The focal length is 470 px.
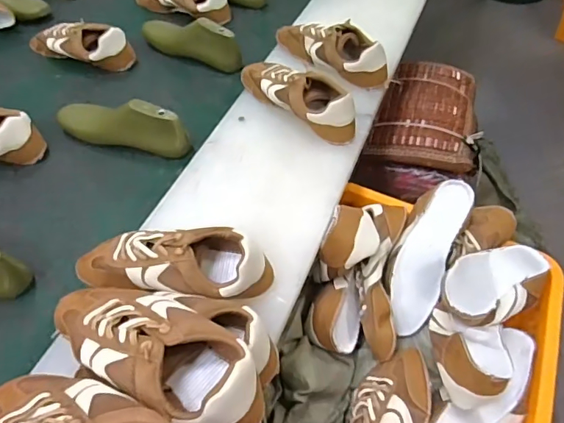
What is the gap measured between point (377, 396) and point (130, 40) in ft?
2.909

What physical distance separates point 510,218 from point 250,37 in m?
0.776

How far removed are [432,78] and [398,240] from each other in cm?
58.9

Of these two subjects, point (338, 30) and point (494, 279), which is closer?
point (494, 279)

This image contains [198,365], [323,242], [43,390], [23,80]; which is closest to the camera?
[43,390]

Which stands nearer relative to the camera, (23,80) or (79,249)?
(79,249)

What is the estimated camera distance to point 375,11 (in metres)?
1.050

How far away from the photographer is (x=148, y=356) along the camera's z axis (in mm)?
424

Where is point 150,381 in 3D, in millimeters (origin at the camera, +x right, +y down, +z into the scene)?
(-113, 145, 417)

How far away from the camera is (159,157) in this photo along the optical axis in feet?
2.717

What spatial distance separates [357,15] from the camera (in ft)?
3.396

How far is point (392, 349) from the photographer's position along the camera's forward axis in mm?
669

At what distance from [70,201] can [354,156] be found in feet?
1.512

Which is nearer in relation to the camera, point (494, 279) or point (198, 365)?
point (198, 365)

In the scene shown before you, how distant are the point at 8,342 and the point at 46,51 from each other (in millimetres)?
653

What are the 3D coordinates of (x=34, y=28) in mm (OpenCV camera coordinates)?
(-574, -427, 1101)

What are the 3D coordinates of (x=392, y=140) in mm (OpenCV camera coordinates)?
(238, -153, 1003)

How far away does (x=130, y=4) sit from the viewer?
117.7cm

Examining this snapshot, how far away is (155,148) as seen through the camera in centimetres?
81.4

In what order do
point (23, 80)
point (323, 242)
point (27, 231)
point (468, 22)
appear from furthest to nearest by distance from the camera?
point (468, 22) → point (23, 80) → point (27, 231) → point (323, 242)

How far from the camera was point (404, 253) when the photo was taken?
707 millimetres

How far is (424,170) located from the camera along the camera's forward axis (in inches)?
39.56

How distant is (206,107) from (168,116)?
0.482ft
